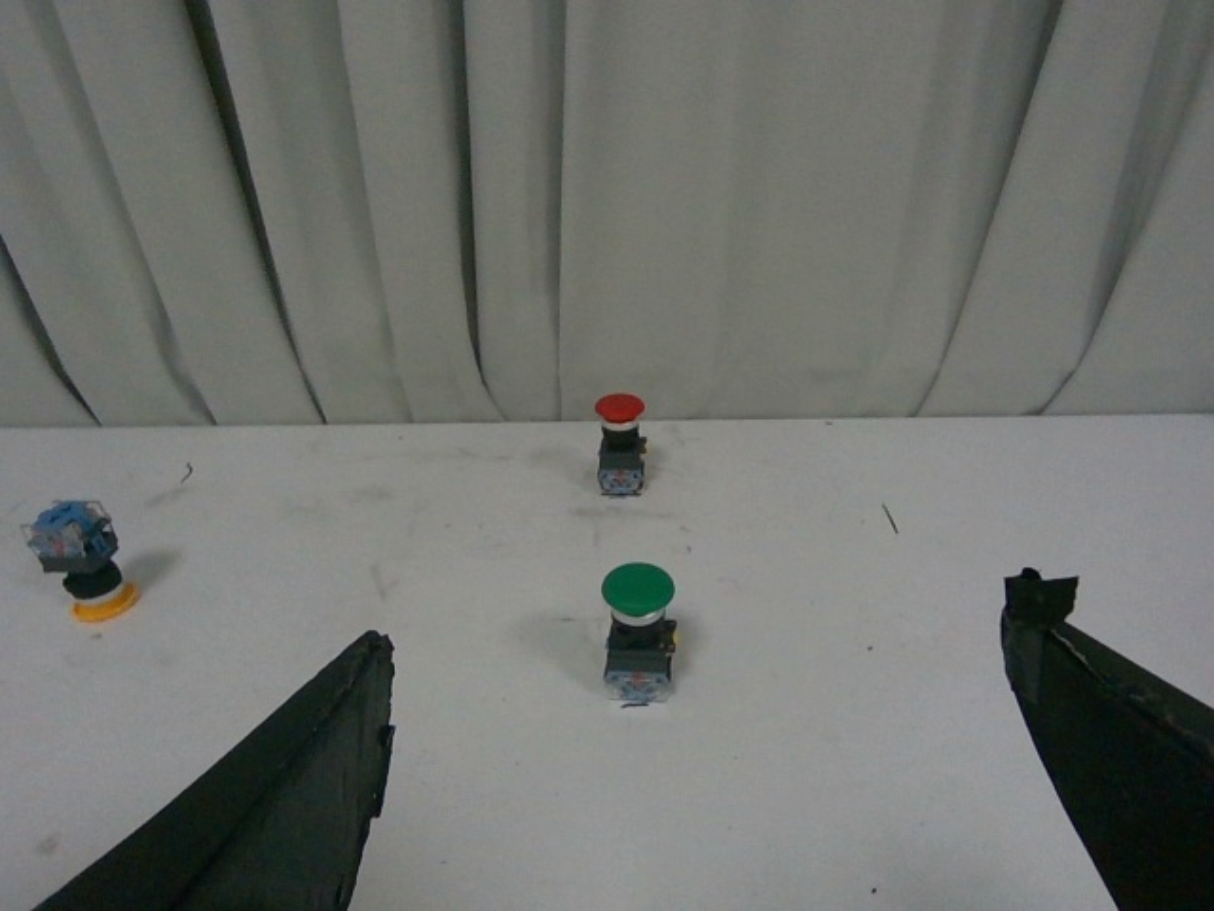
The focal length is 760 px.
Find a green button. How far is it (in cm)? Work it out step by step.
Pixel: (638, 589)
Opposite edges: (617, 609), (659, 568)
Span in the image = √((659 - 617)² + (609 - 568)²) = 59 px
Real span ≈ 3.2 cm
Distance from the camera = focal length · real span / span in the image = 760 · 3.2 / 59 = 41.2 cm
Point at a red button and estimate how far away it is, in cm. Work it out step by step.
Pixel: (617, 409)
Opposite edges: (596, 408), (643, 408)
Span in the image = 643 - 596 = 47 px
Real span ≈ 3.6 cm
Distance from the camera = focal length · real span / span in the image = 760 · 3.6 / 47 = 58.2 cm
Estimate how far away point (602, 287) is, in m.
0.62
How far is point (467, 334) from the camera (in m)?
0.65
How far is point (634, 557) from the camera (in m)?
0.54
